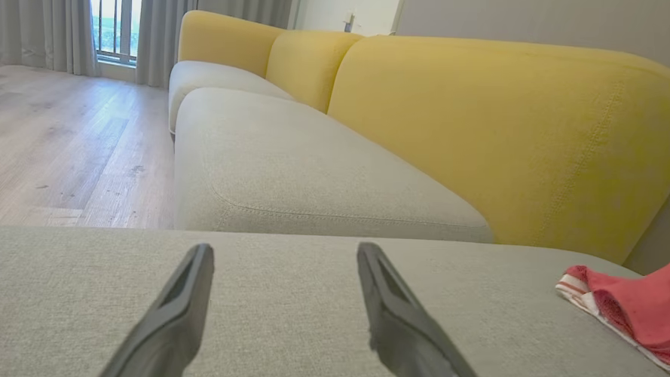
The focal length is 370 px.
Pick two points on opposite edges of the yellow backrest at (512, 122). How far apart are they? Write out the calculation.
Physical span ~ 41.5 cm
Edge pixels: (494, 233), (526, 44)
Span in pixels = sqrt((526 - 494)**2 + (233 - 44)**2) = 192 px
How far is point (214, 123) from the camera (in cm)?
88.7
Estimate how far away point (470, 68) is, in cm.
86.5
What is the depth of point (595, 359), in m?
0.28
